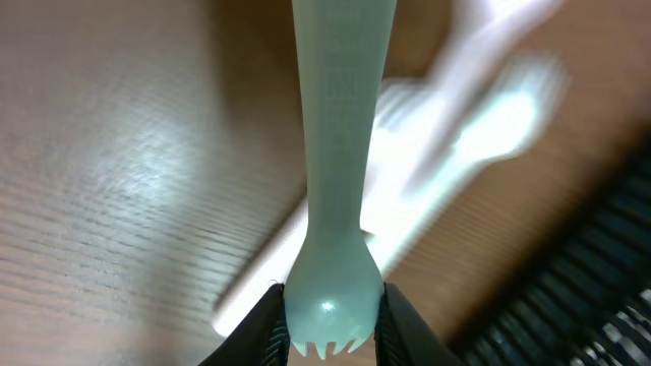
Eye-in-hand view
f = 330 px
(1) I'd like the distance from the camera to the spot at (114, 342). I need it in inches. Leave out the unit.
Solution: 6.7
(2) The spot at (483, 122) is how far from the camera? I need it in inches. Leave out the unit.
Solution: 6.2
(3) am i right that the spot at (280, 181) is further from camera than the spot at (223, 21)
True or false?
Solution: true
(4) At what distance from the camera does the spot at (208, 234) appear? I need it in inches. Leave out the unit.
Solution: 6.1
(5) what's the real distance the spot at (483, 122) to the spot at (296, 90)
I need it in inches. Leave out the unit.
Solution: 3.5
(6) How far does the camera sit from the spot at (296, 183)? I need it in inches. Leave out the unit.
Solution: 6.1
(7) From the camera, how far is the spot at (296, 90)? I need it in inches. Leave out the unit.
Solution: 5.4
